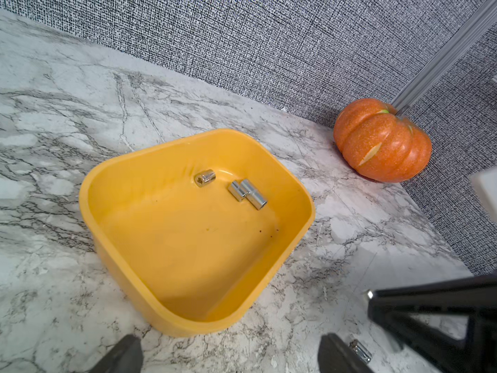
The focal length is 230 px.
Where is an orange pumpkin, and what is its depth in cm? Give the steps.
Position in the image: (384, 146)
Edges: (341, 112), (417, 173)
Span in pixels = sqrt((417 - 341)**2 + (173 - 112)**2) = 97 px
Real span ~ 20.6 cm
Depth = focal length * real span / span in pixels = 230 * 20.6 / 97 = 48.8 cm
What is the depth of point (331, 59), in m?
0.564
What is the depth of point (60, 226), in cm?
20.6
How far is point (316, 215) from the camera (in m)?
0.381
